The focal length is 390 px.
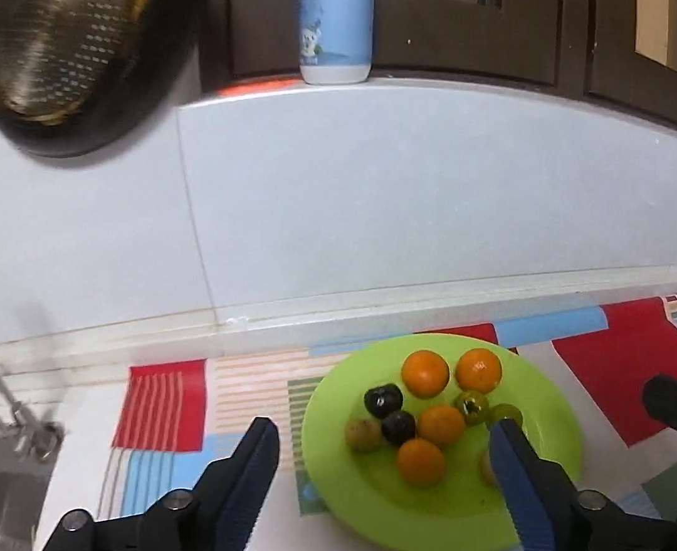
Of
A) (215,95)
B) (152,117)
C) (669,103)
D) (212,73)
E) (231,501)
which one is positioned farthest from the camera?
(669,103)

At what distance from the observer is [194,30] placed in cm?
22.6

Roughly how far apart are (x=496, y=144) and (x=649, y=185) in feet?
0.737

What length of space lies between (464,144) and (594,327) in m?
0.261

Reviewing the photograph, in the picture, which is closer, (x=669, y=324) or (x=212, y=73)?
(x=212, y=73)

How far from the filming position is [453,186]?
0.323 metres

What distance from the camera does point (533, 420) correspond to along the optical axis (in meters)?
0.269

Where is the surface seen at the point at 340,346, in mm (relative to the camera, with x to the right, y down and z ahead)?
(2, 67, 360)

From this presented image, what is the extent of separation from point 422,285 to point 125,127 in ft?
0.995

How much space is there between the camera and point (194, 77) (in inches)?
11.57

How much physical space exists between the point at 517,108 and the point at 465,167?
0.074m

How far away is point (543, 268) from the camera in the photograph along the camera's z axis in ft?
1.240

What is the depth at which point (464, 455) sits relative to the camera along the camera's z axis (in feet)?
0.838

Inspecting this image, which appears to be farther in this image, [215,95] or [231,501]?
[215,95]

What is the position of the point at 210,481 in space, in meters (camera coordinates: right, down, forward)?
(-0.032, 0.047, 0.078)

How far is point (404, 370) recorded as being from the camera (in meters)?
0.307

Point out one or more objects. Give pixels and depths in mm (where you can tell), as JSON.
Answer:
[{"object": "metal strainer", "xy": [56, 30]}, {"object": "blue pump bottle", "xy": [337, 6], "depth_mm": 244}]

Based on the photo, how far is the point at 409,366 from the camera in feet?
1.003
